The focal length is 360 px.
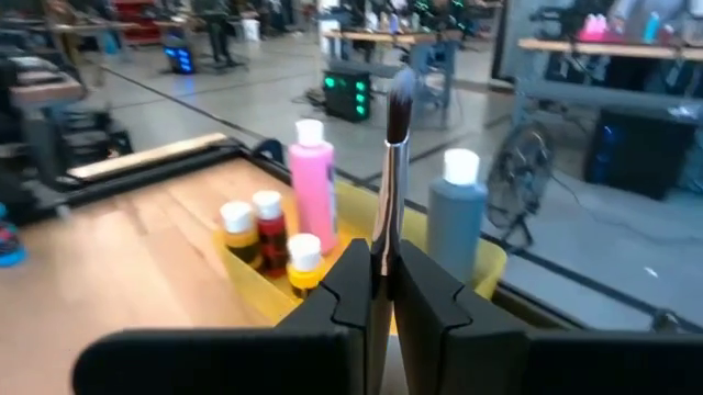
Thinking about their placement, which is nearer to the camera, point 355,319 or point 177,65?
point 355,319

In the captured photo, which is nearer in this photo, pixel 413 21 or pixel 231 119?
pixel 413 21

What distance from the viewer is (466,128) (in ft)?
11.228

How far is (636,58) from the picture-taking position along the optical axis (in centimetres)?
236.7

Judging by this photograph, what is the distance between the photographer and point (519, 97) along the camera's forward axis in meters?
2.762

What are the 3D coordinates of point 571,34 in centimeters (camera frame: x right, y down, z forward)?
(159.9, -115.4, 254.8)

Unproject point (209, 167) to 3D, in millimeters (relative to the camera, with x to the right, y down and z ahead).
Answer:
(-278, -54, 703)

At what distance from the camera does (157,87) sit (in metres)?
5.181

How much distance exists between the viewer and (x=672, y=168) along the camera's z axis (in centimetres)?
212.1

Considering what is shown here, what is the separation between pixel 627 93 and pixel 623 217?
0.838 m

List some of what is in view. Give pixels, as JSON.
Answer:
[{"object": "brush", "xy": [392, 165]}]

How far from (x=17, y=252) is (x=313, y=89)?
4547 mm

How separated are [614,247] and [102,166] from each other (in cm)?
215.3

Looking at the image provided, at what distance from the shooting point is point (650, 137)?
6.997 feet

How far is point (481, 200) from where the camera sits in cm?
30.3

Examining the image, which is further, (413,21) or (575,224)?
(413,21)

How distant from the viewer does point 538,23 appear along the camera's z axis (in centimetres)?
279.9

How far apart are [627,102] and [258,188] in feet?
8.448
